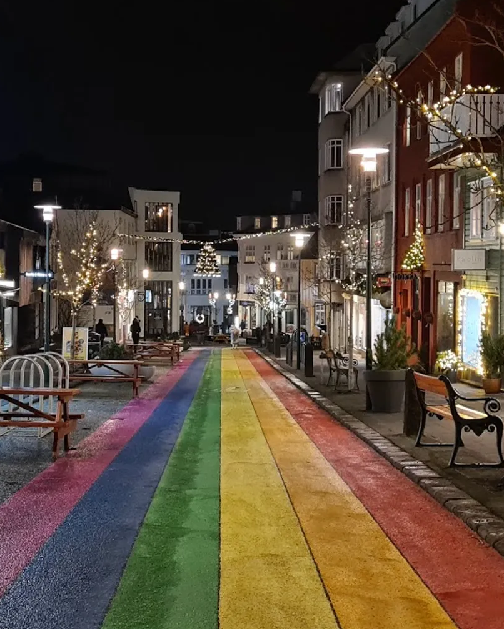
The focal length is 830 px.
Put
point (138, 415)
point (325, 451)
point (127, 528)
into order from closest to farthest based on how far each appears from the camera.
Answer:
point (127, 528) → point (325, 451) → point (138, 415)

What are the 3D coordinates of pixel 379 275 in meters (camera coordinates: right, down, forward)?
(5.13, -1.59, 33.64)

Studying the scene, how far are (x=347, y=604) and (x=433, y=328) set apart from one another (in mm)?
23666

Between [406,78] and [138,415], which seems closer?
[138,415]

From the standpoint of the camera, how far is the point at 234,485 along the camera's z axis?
10.0 metres

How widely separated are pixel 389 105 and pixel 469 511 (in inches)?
1127

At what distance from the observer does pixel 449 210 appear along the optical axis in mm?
26806

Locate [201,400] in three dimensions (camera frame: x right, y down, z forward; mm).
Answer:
(-1244, 2111, 20518)

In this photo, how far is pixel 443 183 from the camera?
1083 inches

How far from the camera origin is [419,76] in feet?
99.3

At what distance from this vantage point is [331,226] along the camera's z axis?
1893 inches

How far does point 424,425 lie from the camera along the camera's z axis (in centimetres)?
1267

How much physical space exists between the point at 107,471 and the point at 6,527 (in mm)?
2763

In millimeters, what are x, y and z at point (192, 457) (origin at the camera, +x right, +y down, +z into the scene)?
(-860, 2059, 11982)

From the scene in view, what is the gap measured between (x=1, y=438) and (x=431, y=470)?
6818 millimetres

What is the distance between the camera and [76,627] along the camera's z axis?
218 inches

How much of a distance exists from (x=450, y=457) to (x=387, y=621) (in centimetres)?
595

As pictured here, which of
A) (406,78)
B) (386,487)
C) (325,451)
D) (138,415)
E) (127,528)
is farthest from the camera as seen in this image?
(406,78)

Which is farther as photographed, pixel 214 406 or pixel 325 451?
pixel 214 406

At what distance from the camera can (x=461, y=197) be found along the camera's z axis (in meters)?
25.7

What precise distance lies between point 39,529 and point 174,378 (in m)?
19.6

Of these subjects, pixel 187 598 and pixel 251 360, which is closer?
pixel 187 598

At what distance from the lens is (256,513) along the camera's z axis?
8.68 m
